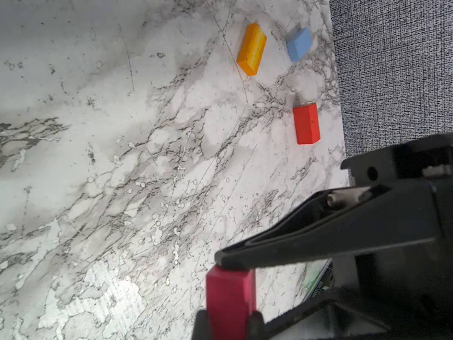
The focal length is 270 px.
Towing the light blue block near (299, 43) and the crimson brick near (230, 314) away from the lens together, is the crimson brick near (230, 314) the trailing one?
Yes
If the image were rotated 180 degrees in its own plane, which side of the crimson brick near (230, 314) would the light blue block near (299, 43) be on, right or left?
Left
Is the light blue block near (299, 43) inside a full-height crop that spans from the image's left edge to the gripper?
No
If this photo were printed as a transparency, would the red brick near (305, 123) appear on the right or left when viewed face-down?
Left
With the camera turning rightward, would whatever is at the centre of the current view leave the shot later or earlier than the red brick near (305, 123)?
Earlier
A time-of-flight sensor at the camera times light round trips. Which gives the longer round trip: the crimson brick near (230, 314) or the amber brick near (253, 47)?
The amber brick
